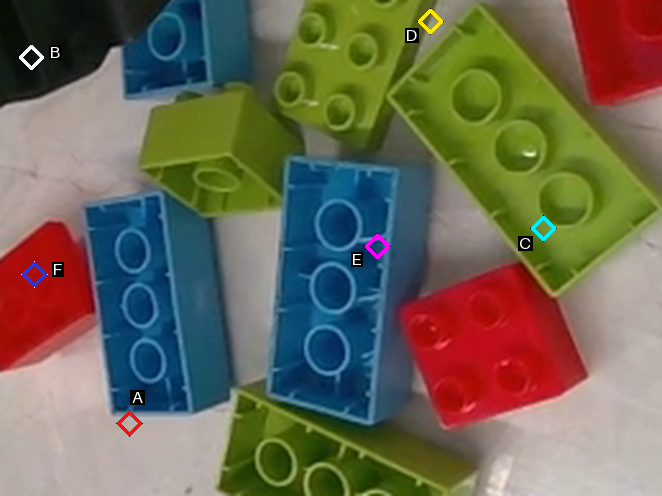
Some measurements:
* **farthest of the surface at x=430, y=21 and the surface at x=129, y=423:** The surface at x=129, y=423
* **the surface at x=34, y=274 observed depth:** 30.7 cm
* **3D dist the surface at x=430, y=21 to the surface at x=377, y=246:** 5.8 cm
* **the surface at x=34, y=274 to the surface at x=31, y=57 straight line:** 13.1 cm
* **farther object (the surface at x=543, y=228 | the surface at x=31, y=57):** The surface at x=543, y=228
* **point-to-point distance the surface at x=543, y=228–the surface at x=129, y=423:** 15.4 cm
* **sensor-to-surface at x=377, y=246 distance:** 25.8 cm
